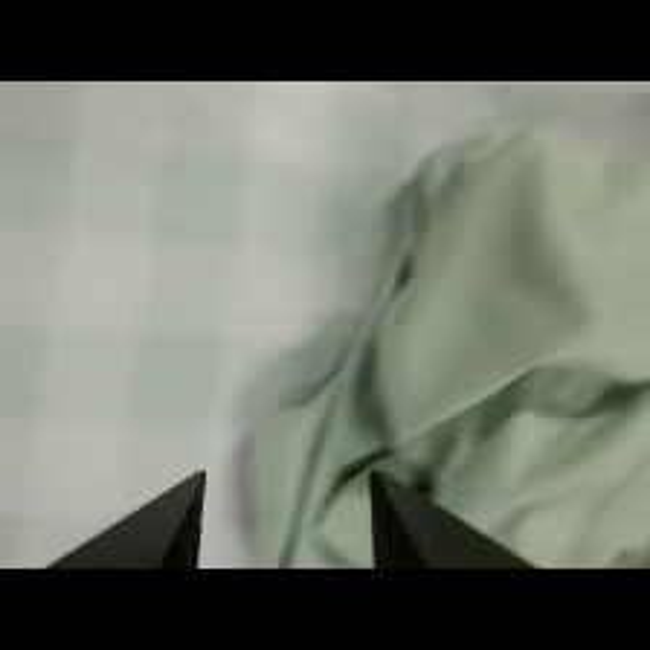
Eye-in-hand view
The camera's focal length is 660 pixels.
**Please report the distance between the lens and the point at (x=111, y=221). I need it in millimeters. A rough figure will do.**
324 millimetres

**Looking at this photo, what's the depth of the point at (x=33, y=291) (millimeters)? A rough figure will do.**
317 millimetres

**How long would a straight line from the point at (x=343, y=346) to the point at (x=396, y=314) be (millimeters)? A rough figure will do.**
32 millimetres

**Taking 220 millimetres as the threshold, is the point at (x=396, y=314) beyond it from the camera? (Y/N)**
Y

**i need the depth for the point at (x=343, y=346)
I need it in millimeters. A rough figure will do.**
348 millimetres

